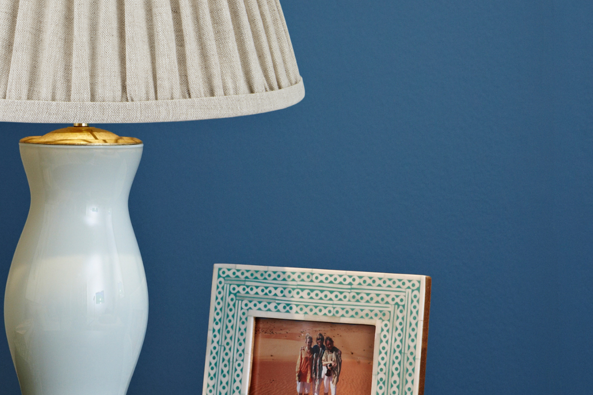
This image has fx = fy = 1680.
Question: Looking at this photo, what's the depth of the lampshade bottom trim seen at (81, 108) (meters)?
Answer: 1.226 meters.

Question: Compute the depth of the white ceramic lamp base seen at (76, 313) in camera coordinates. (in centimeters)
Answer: 134.6 centimeters.

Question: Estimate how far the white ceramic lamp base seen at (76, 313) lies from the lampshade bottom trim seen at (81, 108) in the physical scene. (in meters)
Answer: 0.200 meters.

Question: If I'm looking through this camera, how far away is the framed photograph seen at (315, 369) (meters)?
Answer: 1.457 meters.

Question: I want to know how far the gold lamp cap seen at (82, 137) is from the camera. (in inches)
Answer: 54.1 inches.

